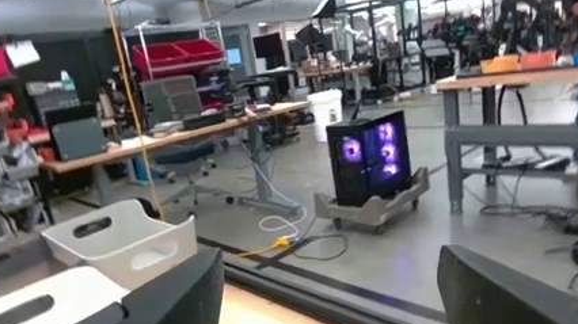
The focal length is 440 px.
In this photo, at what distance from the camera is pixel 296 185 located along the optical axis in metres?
2.817

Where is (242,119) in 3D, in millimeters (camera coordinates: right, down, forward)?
(-245, -216, 2309)

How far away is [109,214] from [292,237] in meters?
1.512

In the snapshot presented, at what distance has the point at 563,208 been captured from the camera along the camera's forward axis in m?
1.986

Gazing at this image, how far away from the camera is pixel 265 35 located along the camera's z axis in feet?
13.436

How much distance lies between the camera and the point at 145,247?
0.489 meters

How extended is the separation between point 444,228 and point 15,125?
6.457 feet

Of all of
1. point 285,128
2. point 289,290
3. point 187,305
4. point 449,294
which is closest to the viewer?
point 187,305

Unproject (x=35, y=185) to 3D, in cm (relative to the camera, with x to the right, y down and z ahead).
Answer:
(-115.1, 10.6, 197.1)

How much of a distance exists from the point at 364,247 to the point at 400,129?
2.109ft

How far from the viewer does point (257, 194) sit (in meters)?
2.668

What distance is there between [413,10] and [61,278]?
4.362 metres

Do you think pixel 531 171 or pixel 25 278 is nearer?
pixel 25 278

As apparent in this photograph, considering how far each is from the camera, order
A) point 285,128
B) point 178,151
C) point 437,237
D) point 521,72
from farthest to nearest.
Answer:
point 285,128 → point 178,151 → point 437,237 → point 521,72

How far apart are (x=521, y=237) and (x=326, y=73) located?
8.329ft

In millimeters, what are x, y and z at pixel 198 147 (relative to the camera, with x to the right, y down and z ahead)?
(-514, -82, 2503)

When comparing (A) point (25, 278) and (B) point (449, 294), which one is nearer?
(B) point (449, 294)

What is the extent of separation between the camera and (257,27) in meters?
4.348

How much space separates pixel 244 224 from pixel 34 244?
1.781 m

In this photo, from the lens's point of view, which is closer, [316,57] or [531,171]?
[531,171]

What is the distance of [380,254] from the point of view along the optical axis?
1826 mm

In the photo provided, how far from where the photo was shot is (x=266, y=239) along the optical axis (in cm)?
212.7

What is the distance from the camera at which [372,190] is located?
204.4 centimetres
